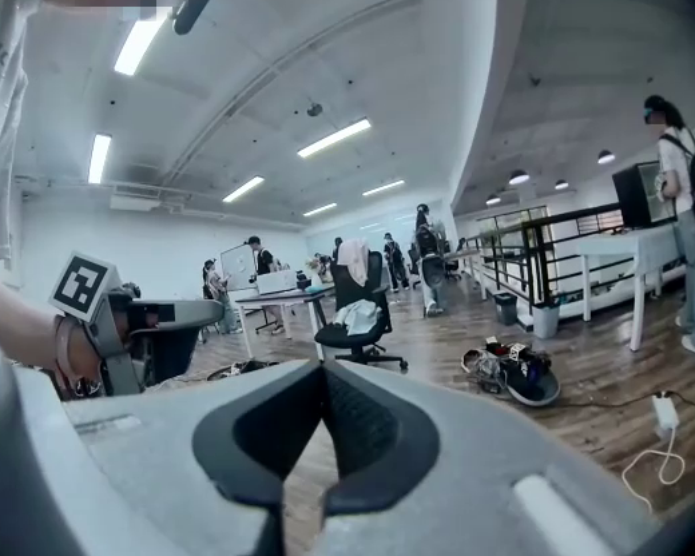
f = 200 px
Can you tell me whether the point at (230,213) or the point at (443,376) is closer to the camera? the point at (443,376)
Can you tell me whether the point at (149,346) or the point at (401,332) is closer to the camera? the point at (149,346)
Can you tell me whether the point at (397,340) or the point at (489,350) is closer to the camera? the point at (489,350)
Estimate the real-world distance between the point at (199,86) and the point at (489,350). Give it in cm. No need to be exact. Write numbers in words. four hundred nineteen centimetres
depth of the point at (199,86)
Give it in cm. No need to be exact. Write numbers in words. one hundred forty-seven centimetres
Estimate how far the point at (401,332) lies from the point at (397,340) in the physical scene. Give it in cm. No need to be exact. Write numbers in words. twenty-three centimetres
